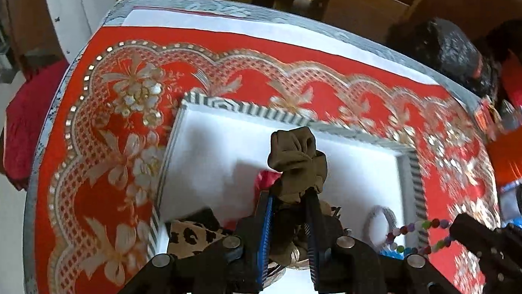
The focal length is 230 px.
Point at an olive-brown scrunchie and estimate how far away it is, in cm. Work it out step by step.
Pixel: (294, 156)
Edges: (294, 129), (300, 199)
Apparent size = √((300 - 294)² + (199 - 129)²) = 70 px
Physical size ≈ 4.0 cm
Distance from the camera = focal length × physical size / apparent size = 230 × 4.0 / 70 = 13.1 cm
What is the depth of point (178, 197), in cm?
21.3
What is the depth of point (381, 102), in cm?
39.7
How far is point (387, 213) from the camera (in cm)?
29.0
